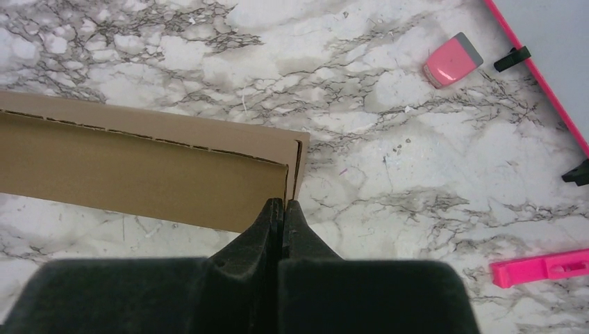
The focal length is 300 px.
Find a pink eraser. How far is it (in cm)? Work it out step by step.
Pixel: (455, 59)
Opposite edges: (439, 47), (461, 77)
Size in pixels = sqrt((461 - 439)**2 + (77 - 47)**2) = 37 px
True size ~ 4.1 cm
Depth = focal length * true size / size in pixels = 300 * 4.1 / 37 = 33.2 cm
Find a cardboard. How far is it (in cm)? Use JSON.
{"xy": [193, 170], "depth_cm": 17.6}
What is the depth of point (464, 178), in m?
0.351
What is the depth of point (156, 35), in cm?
36.6
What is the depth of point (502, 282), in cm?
33.6
